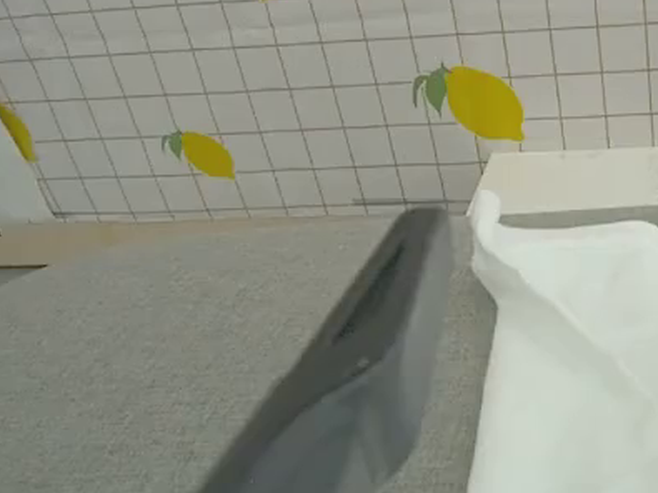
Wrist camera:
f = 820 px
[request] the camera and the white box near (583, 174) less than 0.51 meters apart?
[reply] no
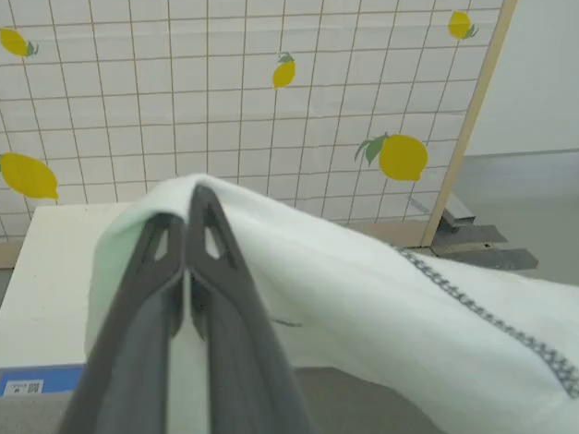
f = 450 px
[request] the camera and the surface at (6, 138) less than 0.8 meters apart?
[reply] yes
